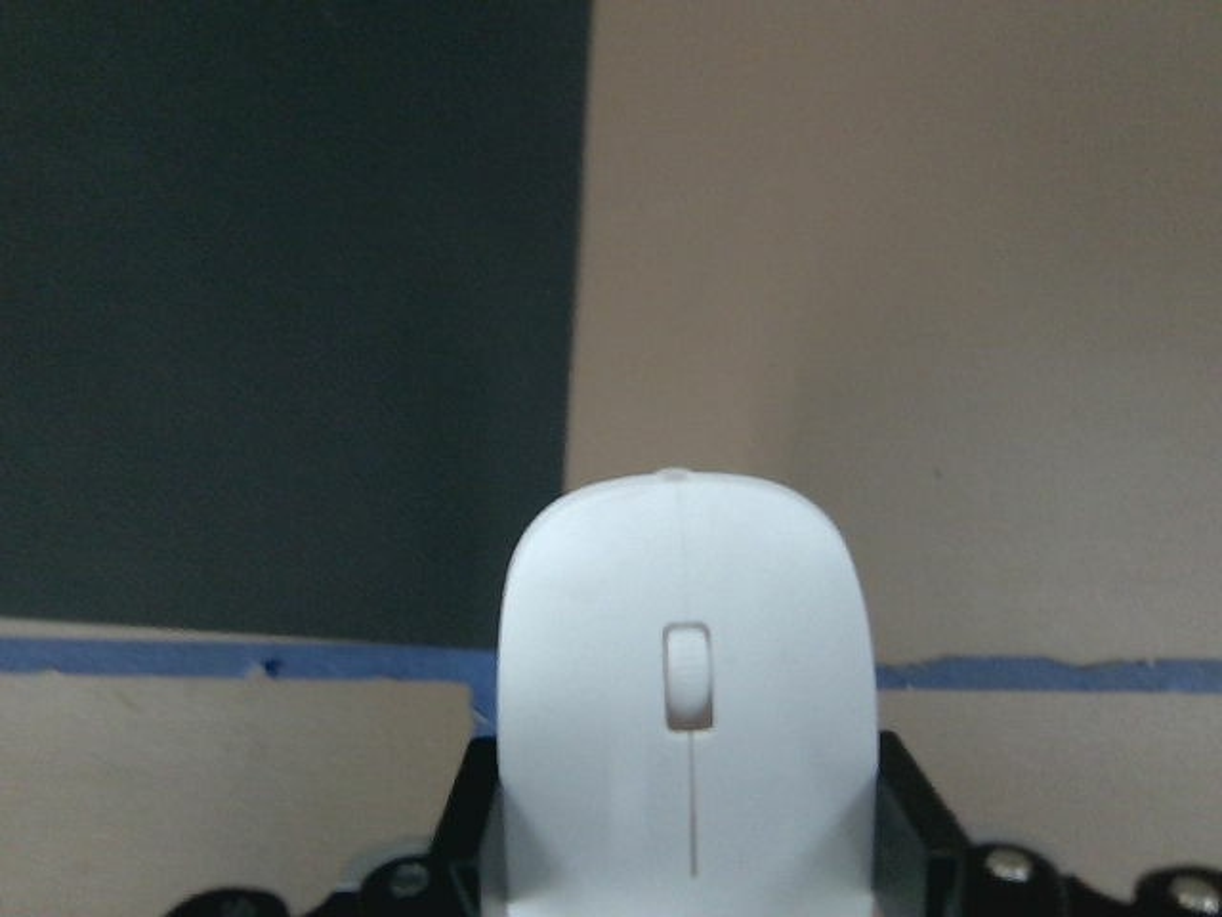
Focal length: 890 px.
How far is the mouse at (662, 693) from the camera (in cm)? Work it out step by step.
Actual size ≈ 5.8 cm
Edge pixels: (499, 693), (875, 693)
Size in pixels = 875 - 499 = 376 px
Depth = focal length × actual size / size in pixels = 890 × 5.8 / 376 = 13.7 cm
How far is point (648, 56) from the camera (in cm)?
22.0
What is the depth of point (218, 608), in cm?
23.3
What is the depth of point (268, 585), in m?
0.23
